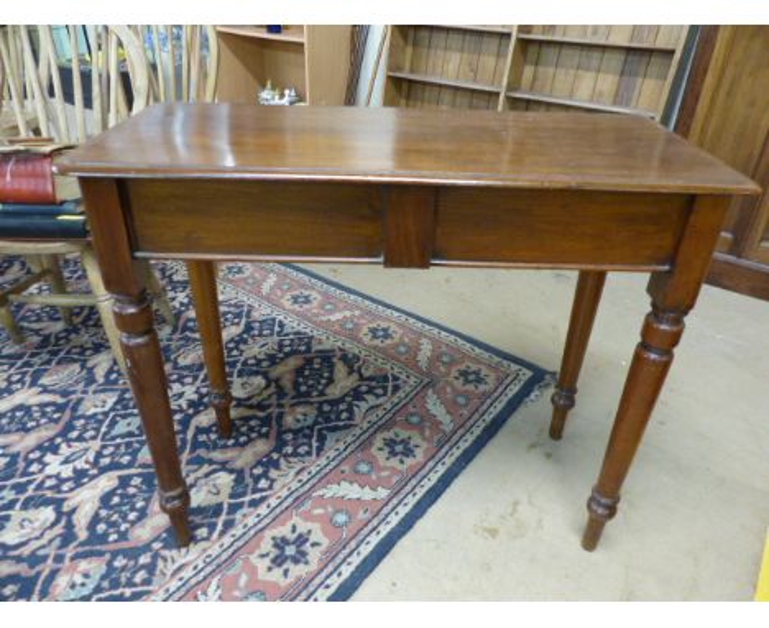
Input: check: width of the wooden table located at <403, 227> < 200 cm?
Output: Yep
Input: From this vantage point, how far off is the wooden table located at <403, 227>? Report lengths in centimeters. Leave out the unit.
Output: 104.1
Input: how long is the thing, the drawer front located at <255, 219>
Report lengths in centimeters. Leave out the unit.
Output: 36.5
